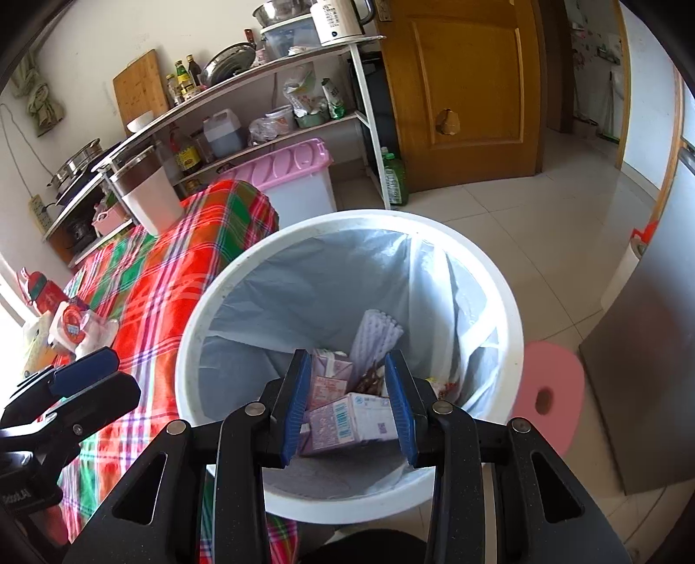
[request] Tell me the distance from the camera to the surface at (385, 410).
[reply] around 19.6 cm
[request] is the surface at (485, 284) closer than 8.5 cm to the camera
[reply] no
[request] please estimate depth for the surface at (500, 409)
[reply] around 10.5 cm
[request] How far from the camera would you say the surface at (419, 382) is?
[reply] around 9.2 cm
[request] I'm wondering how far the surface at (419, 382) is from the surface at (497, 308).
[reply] around 9.2 cm
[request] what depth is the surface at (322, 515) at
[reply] around 9.0 cm
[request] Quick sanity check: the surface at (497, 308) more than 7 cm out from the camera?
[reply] yes
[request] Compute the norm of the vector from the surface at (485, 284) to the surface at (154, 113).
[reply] around 146.5 cm
